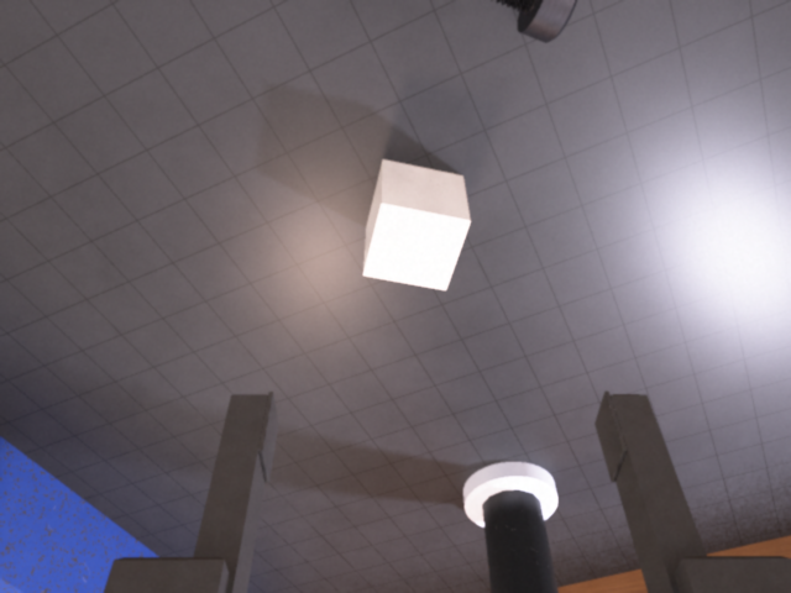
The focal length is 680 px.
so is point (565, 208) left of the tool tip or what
no
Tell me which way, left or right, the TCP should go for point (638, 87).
right
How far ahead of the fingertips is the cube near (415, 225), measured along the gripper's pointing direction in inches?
9.6
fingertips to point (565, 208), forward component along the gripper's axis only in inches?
11.7
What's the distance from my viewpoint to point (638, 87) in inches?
16.2
